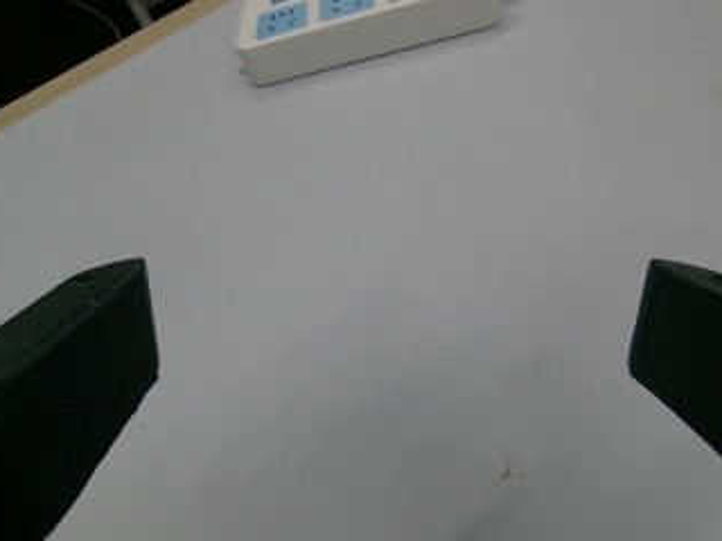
**Question:** Is the distance from the camera to the surface at (621, 271) greater than the distance to the surface at (71, 429)? Return JSON.
**Answer:** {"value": true}

**Question:** Is the distance from the camera to the surface at (215, 391) greater than the distance to the surface at (350, 149)? Return JSON.
**Answer:** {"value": false}

**Question:** Is the distance from the camera to the surface at (454, 179) greater than the distance to the surface at (558, 246)? Return JSON.
**Answer:** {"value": true}

**Question:** depth from camera for the surface at (544, 303)
[cm] Return JSON.
**Answer:** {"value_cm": 18.8}

